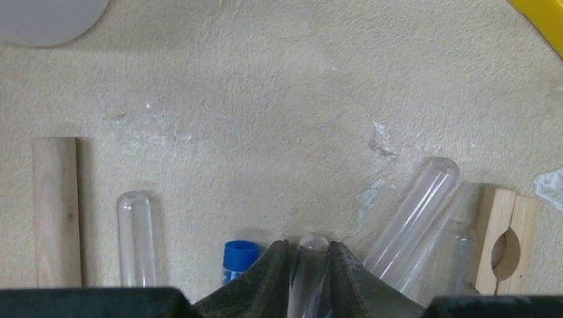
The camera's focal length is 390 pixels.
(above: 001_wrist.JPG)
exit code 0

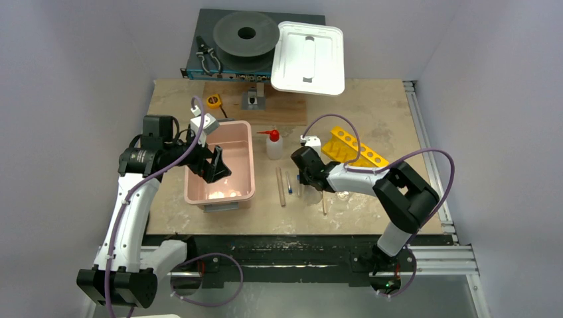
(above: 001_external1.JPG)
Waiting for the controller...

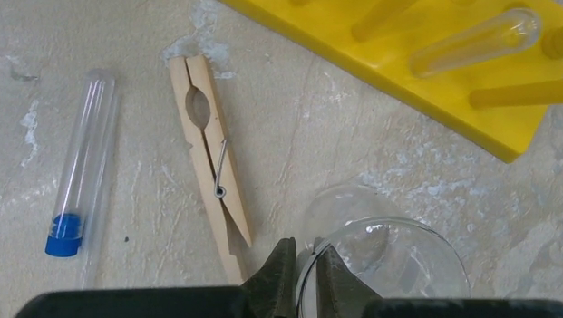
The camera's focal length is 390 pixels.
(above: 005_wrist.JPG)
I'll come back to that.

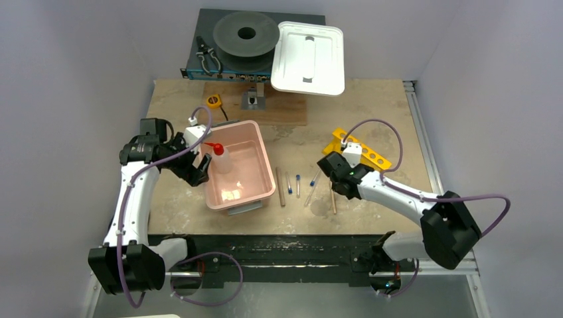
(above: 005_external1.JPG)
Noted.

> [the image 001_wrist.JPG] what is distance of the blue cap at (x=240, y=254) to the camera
~147 millimeters
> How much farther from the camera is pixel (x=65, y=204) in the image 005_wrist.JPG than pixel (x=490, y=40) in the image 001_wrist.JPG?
46 millimeters
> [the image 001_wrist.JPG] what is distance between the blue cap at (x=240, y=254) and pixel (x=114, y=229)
~54 millimeters
